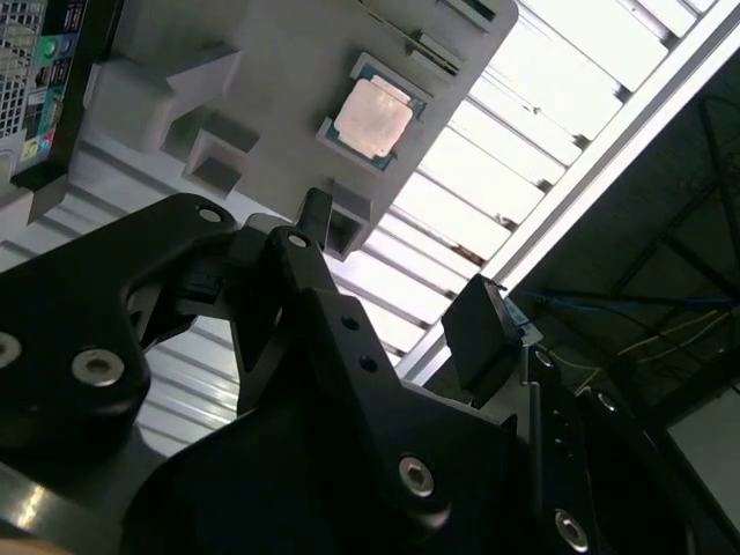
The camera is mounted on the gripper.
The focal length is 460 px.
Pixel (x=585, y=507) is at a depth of 7.2 centimeters.
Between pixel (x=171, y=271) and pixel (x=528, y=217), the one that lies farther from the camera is pixel (x=528, y=217).
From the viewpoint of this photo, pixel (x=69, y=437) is 5.4 centimeters away.
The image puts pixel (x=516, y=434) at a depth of 9.1 centimeters.
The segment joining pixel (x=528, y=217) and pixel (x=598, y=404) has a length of 27.5 centimeters.
